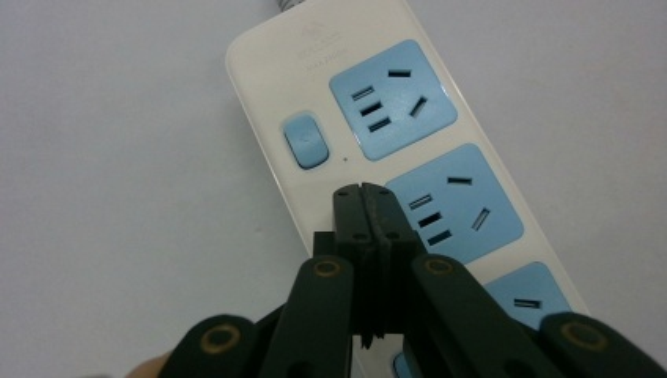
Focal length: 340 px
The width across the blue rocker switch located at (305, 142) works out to 0.01 m.
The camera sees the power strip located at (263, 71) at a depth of 0.12 m.
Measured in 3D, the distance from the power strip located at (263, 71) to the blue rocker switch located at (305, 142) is 0.03 m.
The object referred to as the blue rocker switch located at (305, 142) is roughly 0.02 m long.
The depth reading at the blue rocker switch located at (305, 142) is 0.12 m.
